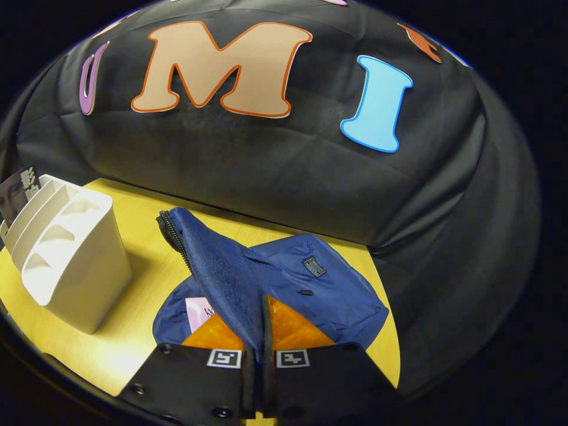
pixel (265,357) vs pixel (247,140), which is further away pixel (247,140)
At what distance from the camera does pixel (258,131) appear? 38.6 centimeters
Distance between pixel (258,131) and pixel (107,181) please 63.7 centimeters
Looking at this photo, is pixel (203,255) or pixel (107,181) farther from where the picture was taken? pixel (107,181)
Is the separation between pixel (291,267) and the camera under 19 centimeters? Reply YES or NO. NO
camera to pixel (151,178) distance pls 45.2 centimeters
how far is pixel (203,255) from pixel (151,178) in real life 49.3 centimeters
